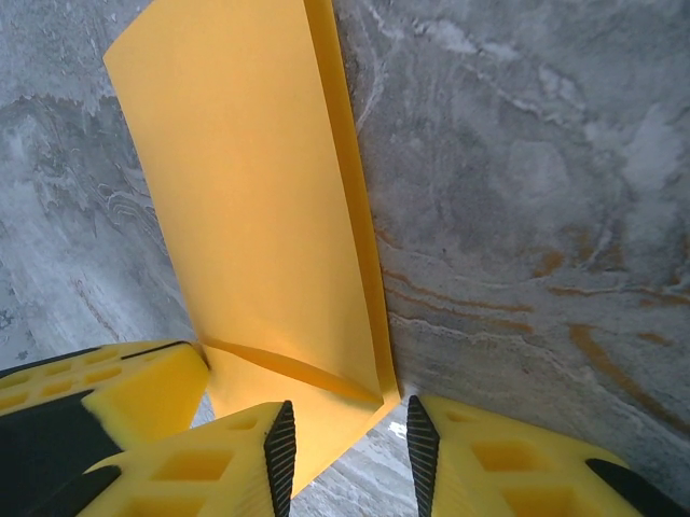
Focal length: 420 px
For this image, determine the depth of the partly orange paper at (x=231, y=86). approx. 9.7 centimetres
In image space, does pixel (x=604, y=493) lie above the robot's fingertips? no
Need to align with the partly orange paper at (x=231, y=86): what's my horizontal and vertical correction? 2.8 centimetres left and 6.7 centimetres up
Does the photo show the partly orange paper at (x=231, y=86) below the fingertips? no
